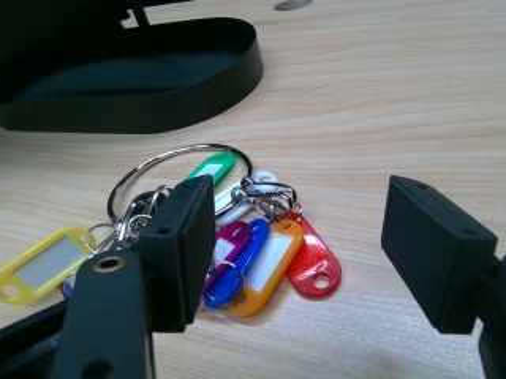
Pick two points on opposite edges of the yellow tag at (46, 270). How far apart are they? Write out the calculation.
Actual size ~ 2.1 cm
Edge pixels: (32, 249), (57, 285)
Size in pixels = sqrt((57 - 32)**2 + (285 - 249)**2) = 44 px
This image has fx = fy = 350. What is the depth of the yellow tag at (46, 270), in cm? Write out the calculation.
Distance = focal length * actual size / size in pixels = 350 * 2.1 / 44 = 16.7 cm
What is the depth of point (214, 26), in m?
0.345
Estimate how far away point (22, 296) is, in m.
0.156
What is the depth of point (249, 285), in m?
0.142
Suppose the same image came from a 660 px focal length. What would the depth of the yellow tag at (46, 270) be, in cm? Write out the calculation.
Distance = focal length * actual size / size in pixels = 660 * 2.1 / 44 = 31.5 cm
